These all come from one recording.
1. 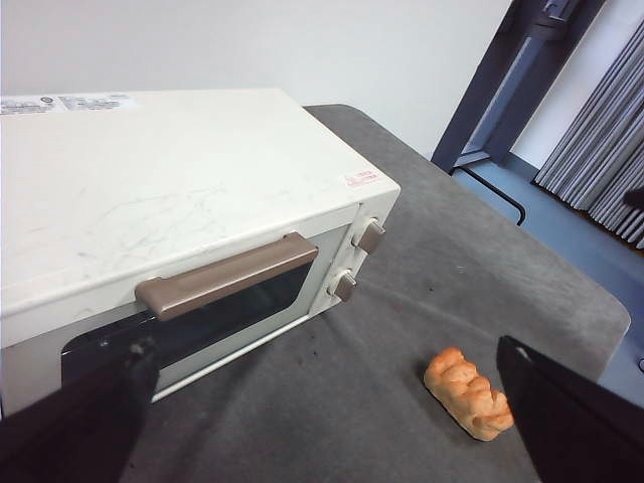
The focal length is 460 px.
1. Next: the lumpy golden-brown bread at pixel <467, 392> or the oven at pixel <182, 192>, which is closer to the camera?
The oven
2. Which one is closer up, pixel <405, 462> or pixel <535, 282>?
Pixel <405, 462>
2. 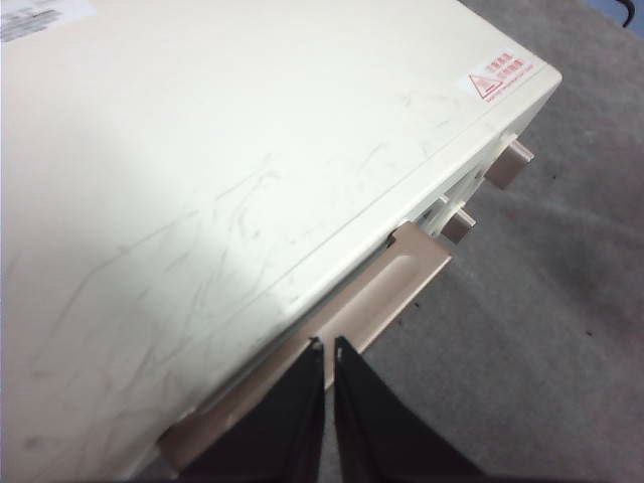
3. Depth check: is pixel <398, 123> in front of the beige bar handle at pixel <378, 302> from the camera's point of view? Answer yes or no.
No
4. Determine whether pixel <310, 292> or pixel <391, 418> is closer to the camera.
Pixel <391, 418>
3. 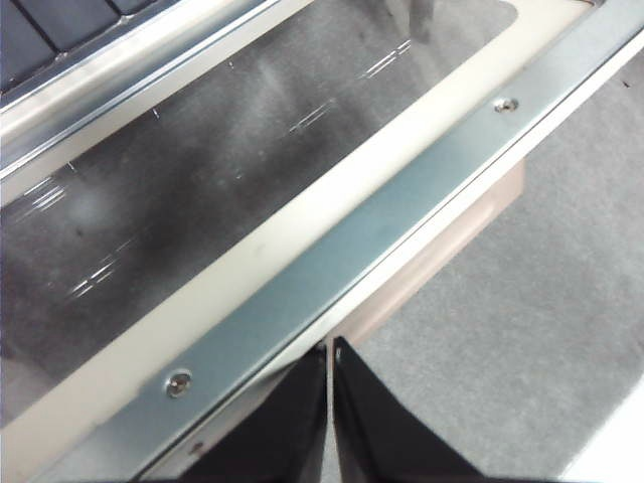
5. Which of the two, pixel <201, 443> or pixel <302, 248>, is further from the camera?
Pixel <302, 248>
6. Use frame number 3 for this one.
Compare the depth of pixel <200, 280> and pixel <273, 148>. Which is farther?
Pixel <273, 148>
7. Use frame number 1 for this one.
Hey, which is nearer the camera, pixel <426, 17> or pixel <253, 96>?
Pixel <253, 96>
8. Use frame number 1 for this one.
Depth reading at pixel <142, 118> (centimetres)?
39.1 cm
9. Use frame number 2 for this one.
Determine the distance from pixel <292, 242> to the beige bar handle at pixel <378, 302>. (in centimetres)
4.3 cm
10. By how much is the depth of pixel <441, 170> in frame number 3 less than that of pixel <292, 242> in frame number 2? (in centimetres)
5.5 cm
